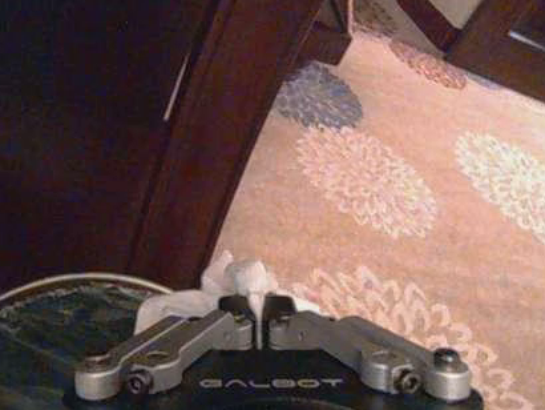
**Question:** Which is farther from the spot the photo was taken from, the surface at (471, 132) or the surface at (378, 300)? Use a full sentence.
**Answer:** Of the two, the surface at (471, 132) and the surface at (378, 300), the farther is the surface at (471, 132).

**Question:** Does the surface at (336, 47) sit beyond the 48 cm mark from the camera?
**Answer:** Yes.

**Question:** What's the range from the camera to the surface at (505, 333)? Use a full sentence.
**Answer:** Relative to the camera, the surface at (505, 333) sits at a depth of 93.2 cm.

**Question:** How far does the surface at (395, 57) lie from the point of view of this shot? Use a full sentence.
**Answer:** In this image, the depth of the surface at (395, 57) is roughly 171.2 cm.

